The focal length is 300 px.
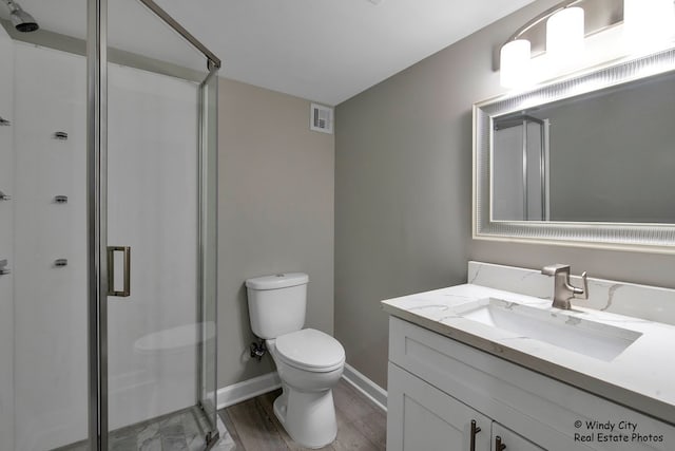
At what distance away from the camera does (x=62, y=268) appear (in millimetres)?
1384

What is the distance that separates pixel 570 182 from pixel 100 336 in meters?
1.80

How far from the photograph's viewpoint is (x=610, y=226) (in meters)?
1.06

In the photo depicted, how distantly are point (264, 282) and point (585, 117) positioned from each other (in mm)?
1776

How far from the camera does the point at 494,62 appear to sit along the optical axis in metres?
1.38

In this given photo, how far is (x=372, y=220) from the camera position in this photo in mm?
2057

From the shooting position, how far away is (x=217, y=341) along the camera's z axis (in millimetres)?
1947

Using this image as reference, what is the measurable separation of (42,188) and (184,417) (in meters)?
1.30

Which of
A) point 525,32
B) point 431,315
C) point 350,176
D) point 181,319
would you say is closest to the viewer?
point 431,315

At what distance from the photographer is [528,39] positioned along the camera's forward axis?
1263 millimetres

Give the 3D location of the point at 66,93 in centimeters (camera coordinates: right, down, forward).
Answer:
(-120, -59, 135)

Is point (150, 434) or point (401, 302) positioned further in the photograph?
point (150, 434)

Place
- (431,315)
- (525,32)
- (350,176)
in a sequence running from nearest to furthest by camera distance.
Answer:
(431,315) < (525,32) < (350,176)

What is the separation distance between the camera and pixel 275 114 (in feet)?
7.00

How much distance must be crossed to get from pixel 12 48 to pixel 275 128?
1.26m

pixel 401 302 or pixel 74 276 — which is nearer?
pixel 401 302

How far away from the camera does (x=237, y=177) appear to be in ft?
6.55

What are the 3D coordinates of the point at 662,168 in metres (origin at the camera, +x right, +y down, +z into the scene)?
(1.02, -0.18, 0.95)

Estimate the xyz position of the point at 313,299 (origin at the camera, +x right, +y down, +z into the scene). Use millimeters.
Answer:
(-181, 563, 2326)

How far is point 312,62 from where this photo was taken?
1.76 meters

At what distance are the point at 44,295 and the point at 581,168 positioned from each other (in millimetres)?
2281

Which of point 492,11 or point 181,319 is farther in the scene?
point 181,319

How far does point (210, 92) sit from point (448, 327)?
5.50 ft
